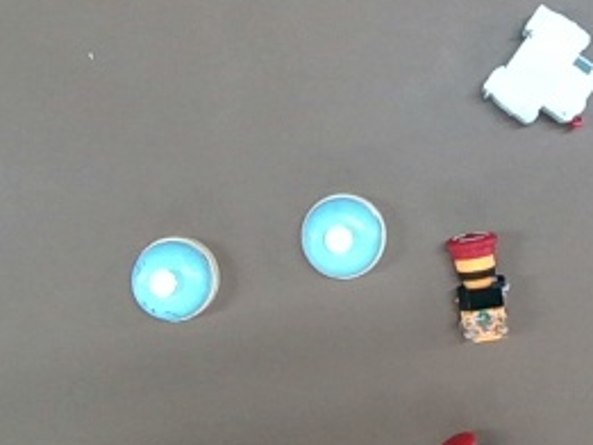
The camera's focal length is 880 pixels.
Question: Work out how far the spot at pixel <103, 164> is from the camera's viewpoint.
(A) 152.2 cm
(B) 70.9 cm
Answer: B

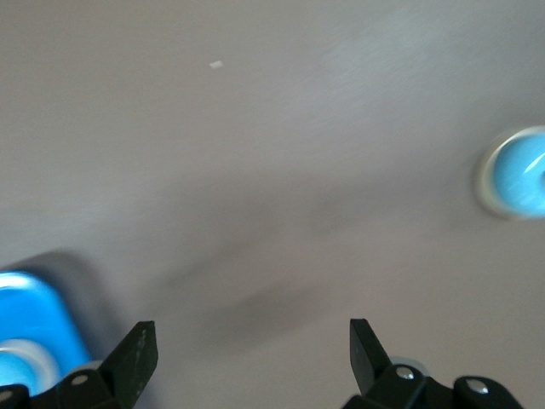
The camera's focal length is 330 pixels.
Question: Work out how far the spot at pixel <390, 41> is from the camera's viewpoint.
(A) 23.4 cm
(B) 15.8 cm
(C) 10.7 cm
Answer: A

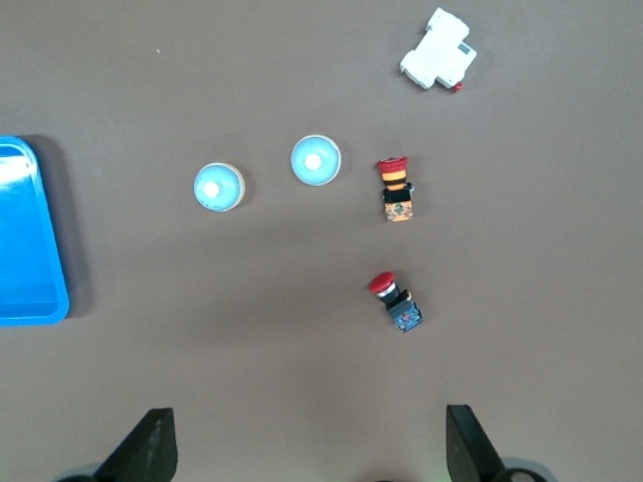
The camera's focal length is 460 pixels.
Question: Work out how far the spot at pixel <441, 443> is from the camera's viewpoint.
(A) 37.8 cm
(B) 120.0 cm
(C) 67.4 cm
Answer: C

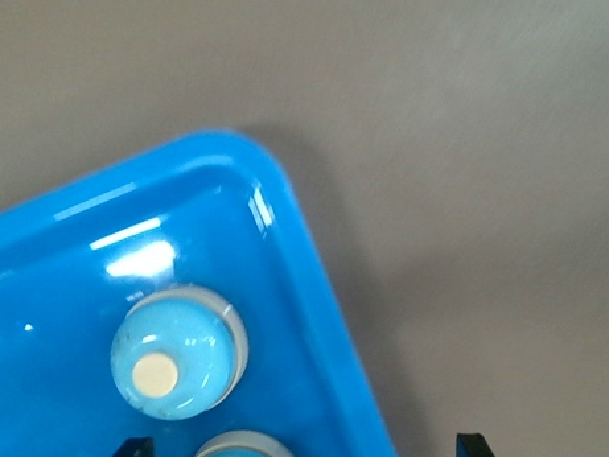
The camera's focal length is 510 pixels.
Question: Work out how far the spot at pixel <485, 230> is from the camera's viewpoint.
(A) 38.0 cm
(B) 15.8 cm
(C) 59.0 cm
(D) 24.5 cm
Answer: D

